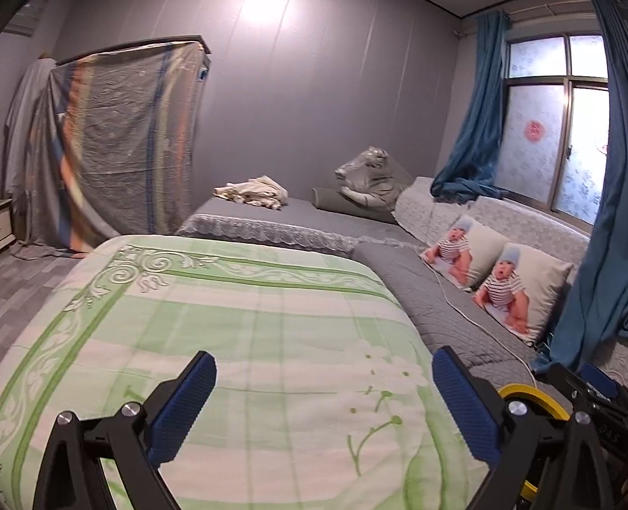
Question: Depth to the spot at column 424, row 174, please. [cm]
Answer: It's about 249.0 centimetres away.

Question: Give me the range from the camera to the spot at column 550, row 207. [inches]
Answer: 51.2 inches, roughly.

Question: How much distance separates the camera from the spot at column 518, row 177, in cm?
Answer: 159.9 centimetres, roughly.

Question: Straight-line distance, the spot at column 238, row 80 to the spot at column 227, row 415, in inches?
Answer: They're about 96.4 inches apart.

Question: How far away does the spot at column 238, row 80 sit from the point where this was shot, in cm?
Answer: The camera is 192.6 centimetres from the spot at column 238, row 80.

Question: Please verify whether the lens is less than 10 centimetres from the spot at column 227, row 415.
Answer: No.

